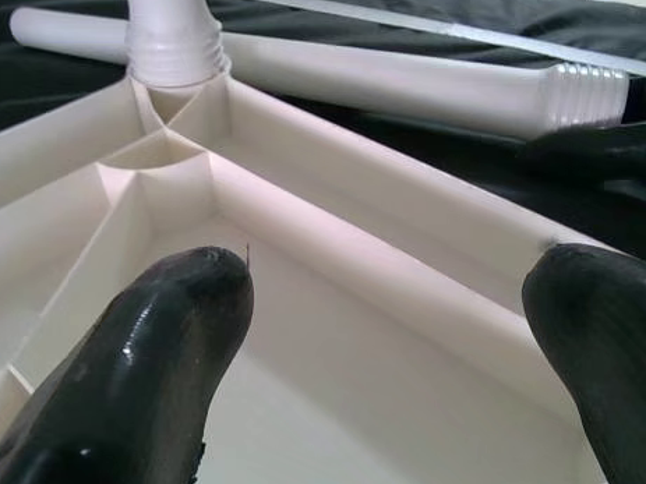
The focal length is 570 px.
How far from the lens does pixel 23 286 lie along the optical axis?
210 millimetres

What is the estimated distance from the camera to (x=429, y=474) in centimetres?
16.4

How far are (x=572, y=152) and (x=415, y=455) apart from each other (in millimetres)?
170

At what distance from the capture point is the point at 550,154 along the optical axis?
27.3 cm

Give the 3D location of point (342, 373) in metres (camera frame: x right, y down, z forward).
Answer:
(0.007, 0.044, 0.190)

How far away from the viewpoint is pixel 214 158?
0.805 feet

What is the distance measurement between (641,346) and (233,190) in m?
0.193

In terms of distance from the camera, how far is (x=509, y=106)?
0.935ft

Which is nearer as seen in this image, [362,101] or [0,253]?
[0,253]

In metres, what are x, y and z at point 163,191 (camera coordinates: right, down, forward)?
(-0.067, -0.021, 0.242)

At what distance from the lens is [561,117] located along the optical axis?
27.6 cm

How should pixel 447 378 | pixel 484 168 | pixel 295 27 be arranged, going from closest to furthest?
pixel 447 378
pixel 484 168
pixel 295 27

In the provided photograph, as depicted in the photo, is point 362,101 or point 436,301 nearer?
point 436,301

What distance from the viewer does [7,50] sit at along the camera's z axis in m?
0.376

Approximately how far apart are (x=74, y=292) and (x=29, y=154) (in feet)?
0.272

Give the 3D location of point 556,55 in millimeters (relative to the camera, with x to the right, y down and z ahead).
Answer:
(166, -133, 400)

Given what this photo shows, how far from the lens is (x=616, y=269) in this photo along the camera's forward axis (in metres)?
0.078

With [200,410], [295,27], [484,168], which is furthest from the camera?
[295,27]

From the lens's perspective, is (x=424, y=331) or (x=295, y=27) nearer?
(x=424, y=331)

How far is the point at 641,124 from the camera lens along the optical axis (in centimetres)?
25.5

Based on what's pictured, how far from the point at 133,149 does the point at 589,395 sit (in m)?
0.218

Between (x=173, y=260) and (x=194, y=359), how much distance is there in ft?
0.065

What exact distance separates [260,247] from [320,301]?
1.48 inches
